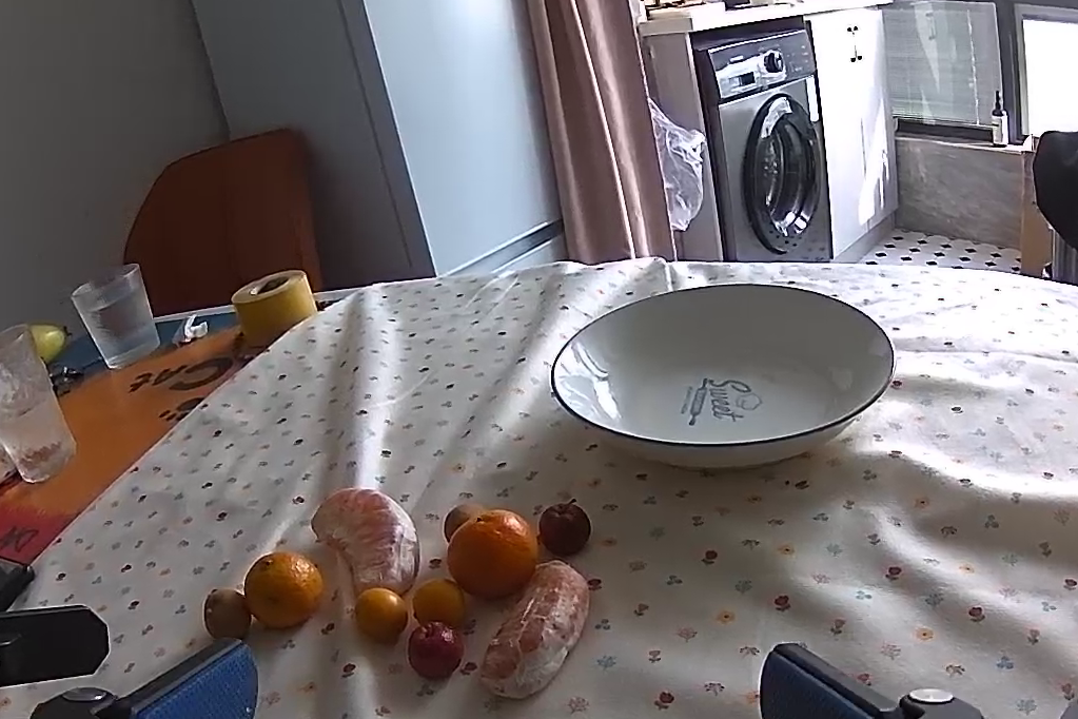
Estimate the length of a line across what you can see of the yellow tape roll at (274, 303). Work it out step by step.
Actual span ≈ 7.9 cm
Opposite edges: (238, 320), (313, 295)
Span in the image = sqrt((313 - 238)^2 + (320 - 295)^2) = 79 px
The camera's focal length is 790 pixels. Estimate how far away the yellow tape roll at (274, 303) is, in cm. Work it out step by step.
Depth = focal length * actual span / span in the image = 790 * 7.9 / 79 = 79.0 cm
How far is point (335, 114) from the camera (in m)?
1.19
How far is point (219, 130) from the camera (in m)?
1.44
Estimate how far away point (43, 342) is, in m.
0.89
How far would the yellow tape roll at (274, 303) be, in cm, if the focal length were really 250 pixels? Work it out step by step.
Depth = focal length * actual span / span in the image = 250 * 7.9 / 79 = 25.0 cm
